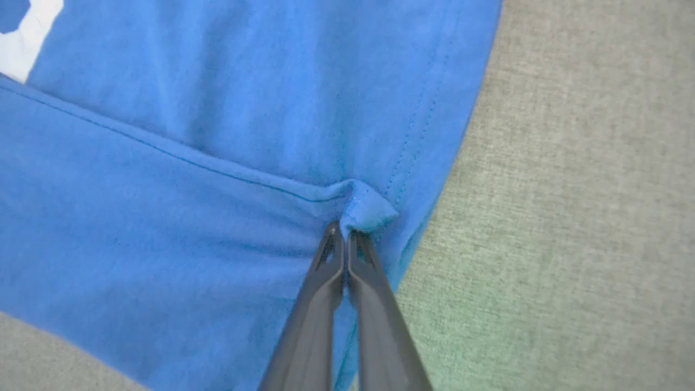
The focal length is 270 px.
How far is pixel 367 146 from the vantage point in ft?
0.32

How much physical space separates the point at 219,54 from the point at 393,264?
3.92 inches

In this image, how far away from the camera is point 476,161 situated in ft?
0.31

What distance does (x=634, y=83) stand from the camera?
95 mm

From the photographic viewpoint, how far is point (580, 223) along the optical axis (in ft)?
0.30

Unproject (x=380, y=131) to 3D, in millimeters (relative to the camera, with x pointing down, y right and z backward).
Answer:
(-22, 13, -96)

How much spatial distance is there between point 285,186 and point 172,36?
0.07 m

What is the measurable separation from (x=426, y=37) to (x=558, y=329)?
0.378 ft

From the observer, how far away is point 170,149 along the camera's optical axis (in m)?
0.10

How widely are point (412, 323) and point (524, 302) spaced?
0.04 metres

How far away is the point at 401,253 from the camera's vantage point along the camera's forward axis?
0.09 m

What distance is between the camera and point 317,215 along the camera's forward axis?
9.5cm

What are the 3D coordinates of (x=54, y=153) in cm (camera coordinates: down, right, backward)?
(-1.6, -11.6, -10.2)

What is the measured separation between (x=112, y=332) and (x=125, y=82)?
9.9 centimetres

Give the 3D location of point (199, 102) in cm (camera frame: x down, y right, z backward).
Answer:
(-3.4, -5.4, -9.9)

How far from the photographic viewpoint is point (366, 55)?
0.10 m

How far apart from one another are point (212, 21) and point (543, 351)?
17.1 cm

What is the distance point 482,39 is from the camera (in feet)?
0.31
